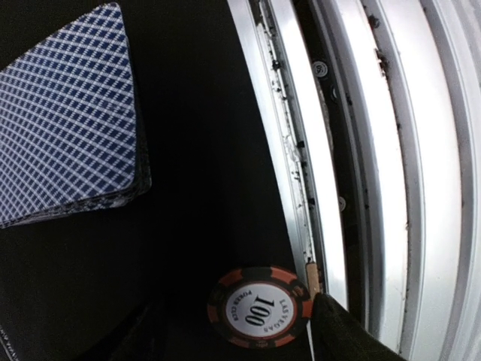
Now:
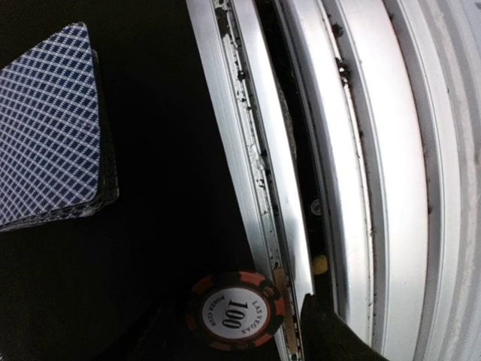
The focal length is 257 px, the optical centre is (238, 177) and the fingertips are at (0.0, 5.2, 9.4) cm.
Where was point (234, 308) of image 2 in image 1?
[260, 305]
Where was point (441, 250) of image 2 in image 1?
[472, 245]
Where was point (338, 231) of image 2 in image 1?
[377, 224]
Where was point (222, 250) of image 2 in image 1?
[256, 244]
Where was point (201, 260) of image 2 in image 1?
[233, 254]
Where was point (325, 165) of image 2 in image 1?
[364, 156]
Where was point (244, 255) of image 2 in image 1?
[278, 249]
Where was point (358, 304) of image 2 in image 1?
[393, 299]
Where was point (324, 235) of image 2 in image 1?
[358, 230]
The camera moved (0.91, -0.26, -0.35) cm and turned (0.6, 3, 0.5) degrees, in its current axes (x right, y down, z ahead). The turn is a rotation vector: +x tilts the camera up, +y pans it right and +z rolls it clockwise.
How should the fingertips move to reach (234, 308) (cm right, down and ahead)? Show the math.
Same point in image 1: (260, 305)
Lens distortion: too large to triangulate
Depth by eye ≈ 8.9 cm
Right of the camera ≈ -0.1 cm
Down from the camera ≈ 5.0 cm
From the fingertips = (right, down, depth) - fingertips = (-0.1, 5.0, 8.9) - (0.0, 5.2, 9.4) = (-0.1, -0.2, -0.5) cm
Is that point where the fingertips would close? yes
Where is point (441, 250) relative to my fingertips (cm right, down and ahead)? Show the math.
Same point in image 1: (472, 245)
Lens distortion: too large to triangulate
Depth by eye ≈ 8.4 cm
Right of the camera ≈ 8.8 cm
Down from the camera ≈ 3.2 cm
From the fingertips = (right, down, depth) - fingertips = (8.8, 3.2, 8.4) - (0.0, 5.2, 9.4) = (8.8, -2.0, -1.0) cm
Is that point where the fingertips would close? no
